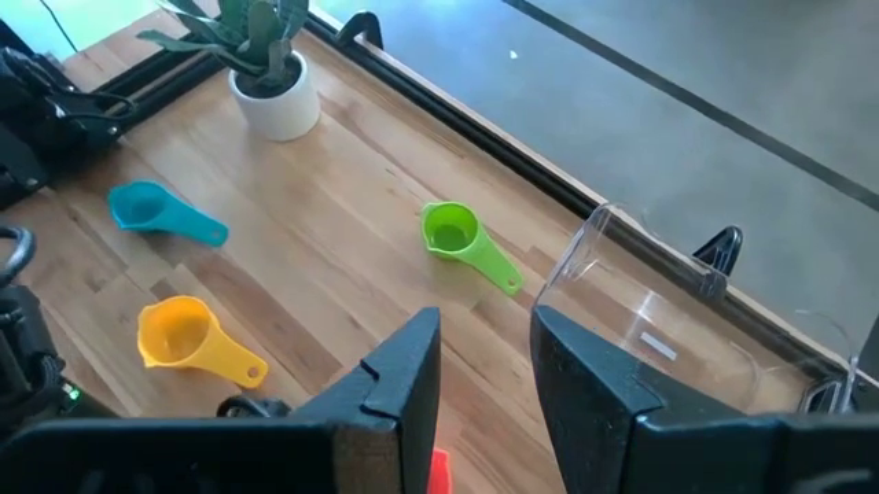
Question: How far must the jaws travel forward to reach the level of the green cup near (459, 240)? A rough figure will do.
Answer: The green cup near (459, 240): 41 cm.

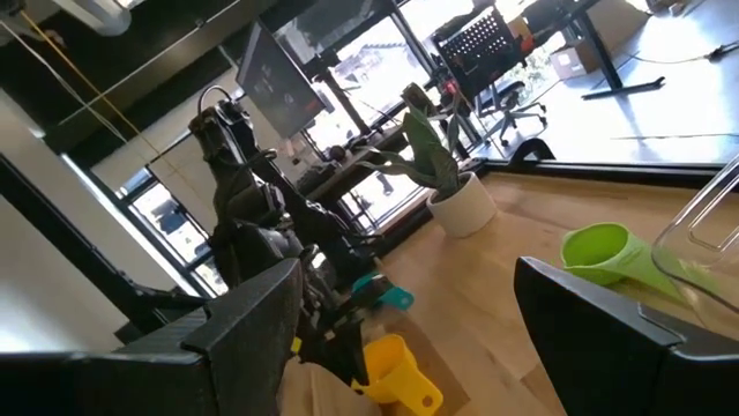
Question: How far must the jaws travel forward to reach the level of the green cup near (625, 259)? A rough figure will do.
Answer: The green cup near (625, 259): 20 cm.

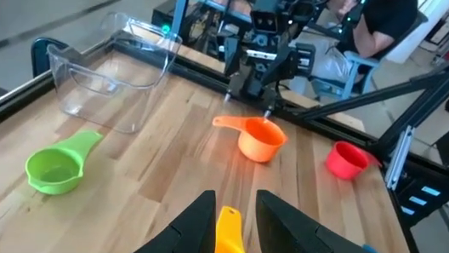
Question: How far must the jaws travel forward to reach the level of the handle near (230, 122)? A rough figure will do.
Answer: The handle near (230, 122): 42 cm.

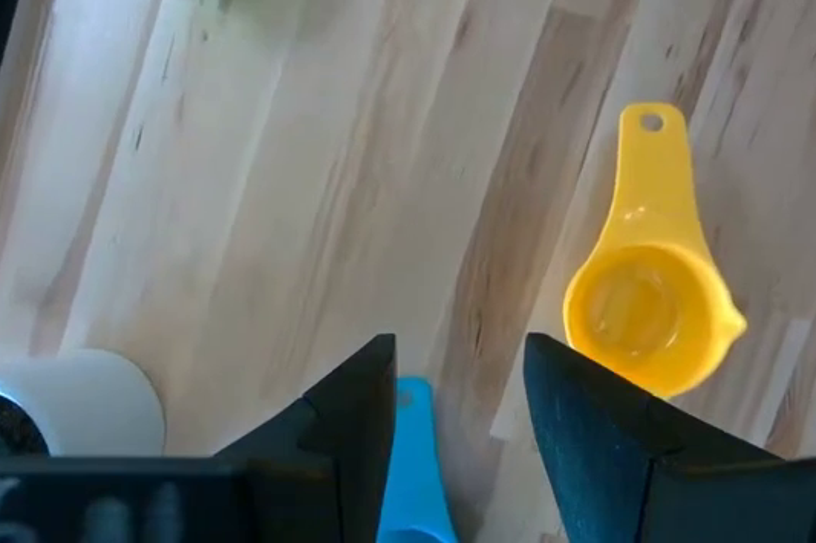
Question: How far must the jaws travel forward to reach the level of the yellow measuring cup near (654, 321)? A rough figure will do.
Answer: The yellow measuring cup near (654, 321): 13 cm.

